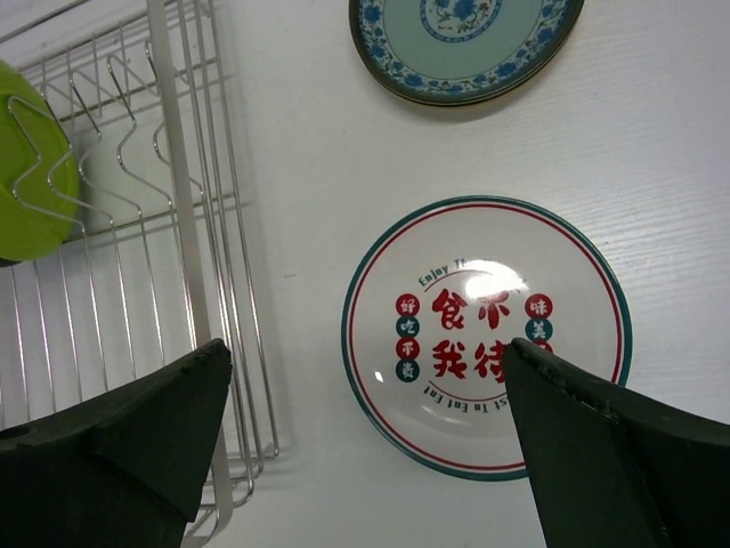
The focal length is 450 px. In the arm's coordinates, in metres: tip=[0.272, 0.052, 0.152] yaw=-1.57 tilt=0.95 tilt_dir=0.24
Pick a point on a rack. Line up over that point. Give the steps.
Rack: at (148, 280)
Going straight down, the gripper lands at: (443, 327)
Gap right in the image ≈ -0.246 m
Gap up in the image ≈ 0.038 m
Image right, in the arm's axes = (cos(yaw), sin(yaw)) = (cos(-1.57), sin(-1.57)) = (0.001, -1.000)
Image up, in the arm's axes = (-sin(yaw), cos(yaw)) = (1.000, 0.001)
Move = gap right · image right + gap up · image up = -0.246 · (0.001, -1.000) + 0.038 · (1.000, 0.001) = (0.038, 0.246) m
Target = tip + move = (0.272, 0.052) + (0.038, 0.246) = (0.310, 0.298) m
Distance to move = √(0.038² + 0.246²) = 0.249 m
Lined up before moving (within 0.02 m)? 0.249 ≥ 0.02, so no
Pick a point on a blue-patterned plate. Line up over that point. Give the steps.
Blue-patterned plate: at (437, 51)
Going straight down, the gripper lands at: (443, 327)
Gap right in the image ≈ 0.003 m
Gap up in the image ≈ 0.182 m
Image right, in the arm's axes = (cos(yaw), sin(yaw)) = (cos(-1.57), sin(-1.57)) = (0.001, -1.000)
Image up, in the arm's axes = (-sin(yaw), cos(yaw)) = (1.000, 0.001)
Move = gap right · image right + gap up · image up = 0.003 · (0.001, -1.000) + 0.182 · (1.000, 0.001) = (0.182, -0.003) m
Target = tip + move = (0.272, 0.052) + (0.182, -0.003) = (0.454, 0.049) m
Distance to move = √(0.182² + (-0.003)²) = 0.182 m
Lined up before moving (within 0.02 m)? 0.182 ≥ 0.02, so no
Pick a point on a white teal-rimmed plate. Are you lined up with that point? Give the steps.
White teal-rimmed plate: at (475, 273)
Going straight down, the gripper lands at: (443, 327)
Gap right in the image ≈ 0.022 m
Gap up in the image ≈ 0.035 m
Image right, in the arm's axes = (cos(yaw), sin(yaw)) = (cos(-1.57), sin(-1.57)) = (0.001, -1.000)
Image up, in the arm's axes = (-sin(yaw), cos(yaw)) = (1.000, 0.001)
Move = gap right · image right + gap up · image up = 0.022 · (0.001, -1.000) + 0.035 · (1.000, 0.001) = (0.035, -0.022) m
Target = tip + move = (0.272, 0.052) + (0.035, -0.022) = (0.307, 0.030) m
Distance to move = √(0.035² + (-0.022)²) = 0.041 m
Lined up (within 0.02 m)? 0.041 ≥ 0.02, so no
